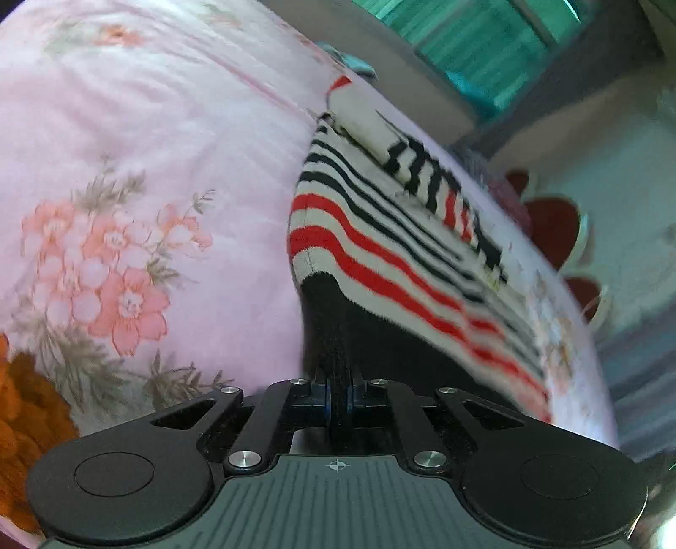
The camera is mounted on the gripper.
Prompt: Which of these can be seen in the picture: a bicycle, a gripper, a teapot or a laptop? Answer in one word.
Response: Gripper

Prompt: Estimate depth: the striped knit garment at [379, 237].
Response: Around 23.2cm.

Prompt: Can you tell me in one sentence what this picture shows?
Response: A dark gripper is at a striped knit garment in black, red and off-white, which lies on pink floral fabric.

Prompt: In terms of distance to the camera, which is greater: the surface at [573, 137] or the pink floral bedspread at [140, 140]?
Response: The surface at [573, 137].

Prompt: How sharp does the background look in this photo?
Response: Rather soft and blurry

